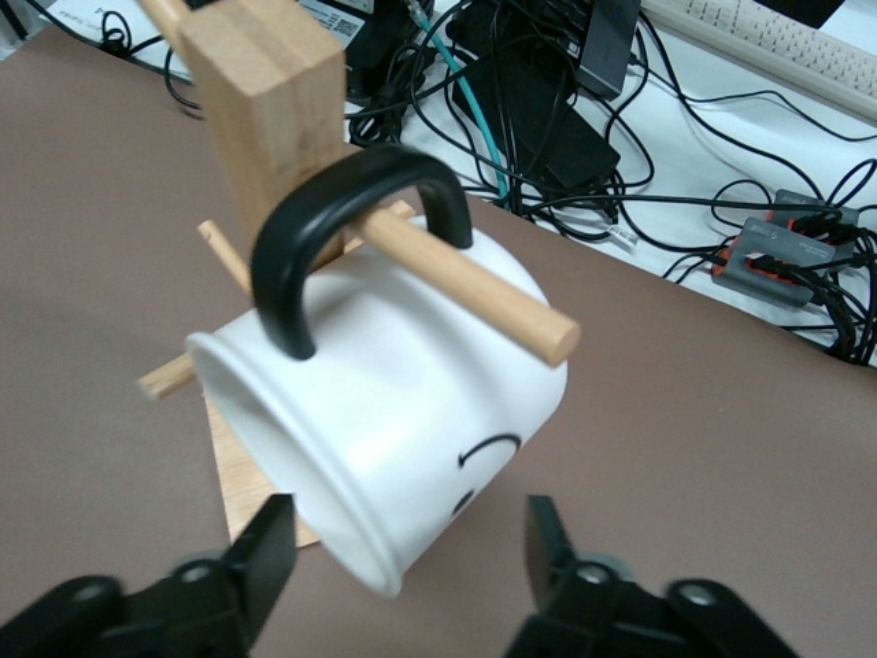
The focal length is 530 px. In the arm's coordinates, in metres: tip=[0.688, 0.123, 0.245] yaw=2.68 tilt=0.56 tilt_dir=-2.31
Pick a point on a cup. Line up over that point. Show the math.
Cup: at (385, 424)
Going straight down, the gripper lands at: (409, 535)
Error right in the image ≈ -0.011 m
Error up in the image ≈ 0.021 m
Image right, in the arm's axes = (cos(yaw), sin(yaw)) = (cos(2.68), sin(2.68)) = (-0.895, 0.445)
Image up, in the arm's axes = (-sin(yaw), cos(yaw)) = (-0.445, -0.895)
Move = error right × image right + error up × image up = -0.011 × (-0.895, 0.445) + 0.021 × (-0.445, -0.895) = (0.000, -0.024) m
New position = tip + move = (0.688, 0.123) + (0.000, -0.024) = (0.688, 0.099) m
Length of the move = √(0.000² + (-0.024)²) = 0.024 m
Already lined up (within 0.02 m)? 0.024 ≥ 0.02, so no
